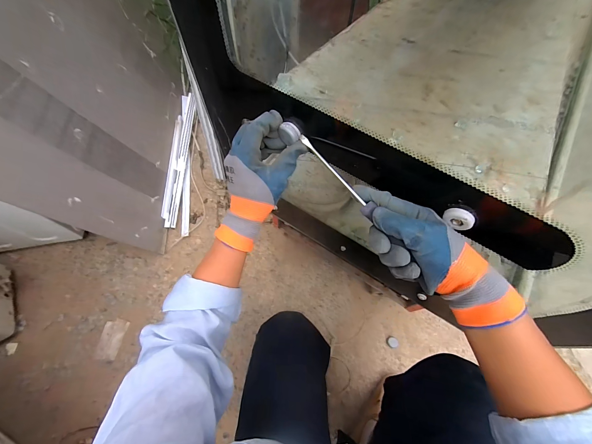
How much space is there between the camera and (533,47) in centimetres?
44.8

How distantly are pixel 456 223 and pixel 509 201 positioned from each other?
5.5 cm

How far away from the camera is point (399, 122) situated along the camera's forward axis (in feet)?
1.043

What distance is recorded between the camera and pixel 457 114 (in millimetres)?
341

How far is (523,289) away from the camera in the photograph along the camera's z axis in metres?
0.475

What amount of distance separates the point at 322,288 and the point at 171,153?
0.841 meters

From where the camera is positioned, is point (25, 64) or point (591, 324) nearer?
point (25, 64)

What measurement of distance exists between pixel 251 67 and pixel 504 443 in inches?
35.10

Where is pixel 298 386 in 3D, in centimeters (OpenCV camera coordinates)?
(0.6, 38.3, 60.5)

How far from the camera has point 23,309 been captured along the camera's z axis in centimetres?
87.1

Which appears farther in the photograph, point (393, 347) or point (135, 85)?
point (135, 85)

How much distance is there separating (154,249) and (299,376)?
0.667 meters

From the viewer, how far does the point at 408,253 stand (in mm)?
282

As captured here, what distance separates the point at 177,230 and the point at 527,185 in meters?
1.003

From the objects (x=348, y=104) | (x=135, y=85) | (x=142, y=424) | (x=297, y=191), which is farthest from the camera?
(x=135, y=85)

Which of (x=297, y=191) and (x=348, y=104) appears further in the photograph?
(x=297, y=191)

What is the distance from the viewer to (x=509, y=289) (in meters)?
0.260

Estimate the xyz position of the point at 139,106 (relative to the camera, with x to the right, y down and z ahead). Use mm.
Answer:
(-599, -442, 998)

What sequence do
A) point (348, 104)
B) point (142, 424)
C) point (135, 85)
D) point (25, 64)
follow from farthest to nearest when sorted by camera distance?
point (135, 85) → point (25, 64) → point (348, 104) → point (142, 424)

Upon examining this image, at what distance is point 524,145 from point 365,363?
28.05 inches

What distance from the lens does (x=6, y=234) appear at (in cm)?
85.9

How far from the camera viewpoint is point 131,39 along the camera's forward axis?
103.0 cm

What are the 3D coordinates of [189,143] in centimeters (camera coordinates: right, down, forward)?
(-47.0, -34.7, 115.1)
